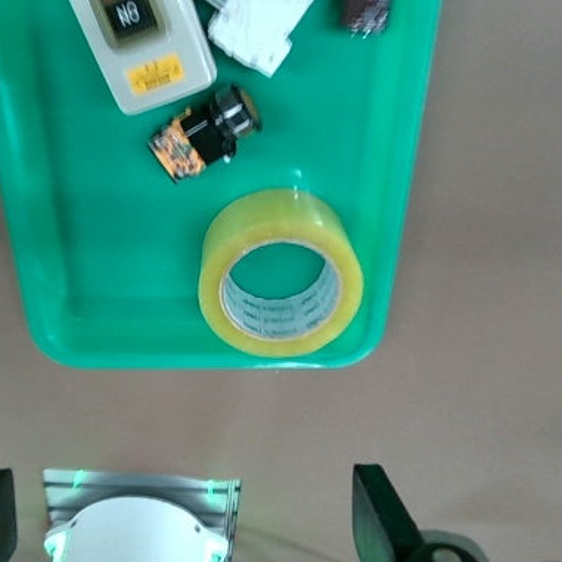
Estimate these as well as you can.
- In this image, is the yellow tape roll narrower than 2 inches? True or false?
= False.
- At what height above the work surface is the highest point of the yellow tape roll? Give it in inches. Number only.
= 2.1
